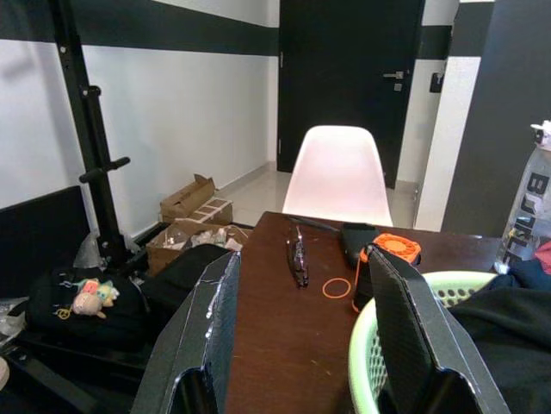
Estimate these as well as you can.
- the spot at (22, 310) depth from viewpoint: 112 cm
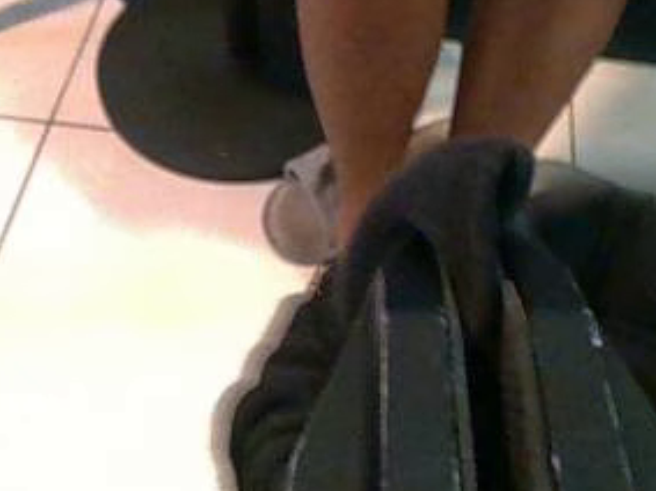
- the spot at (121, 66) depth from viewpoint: 99 cm
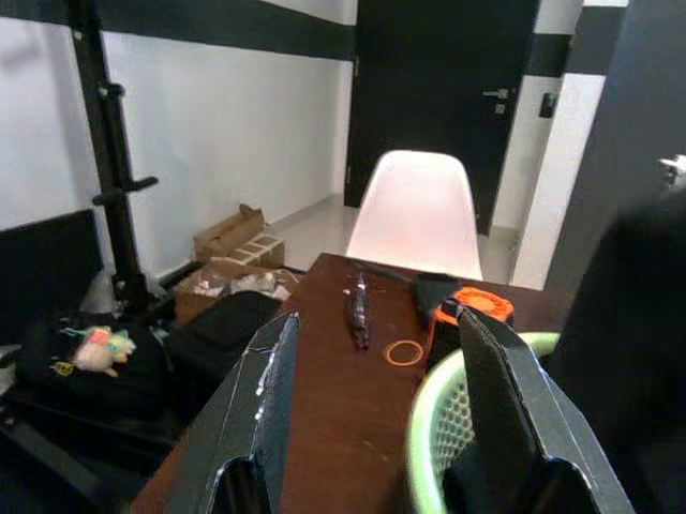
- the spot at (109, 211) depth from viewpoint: 126 cm
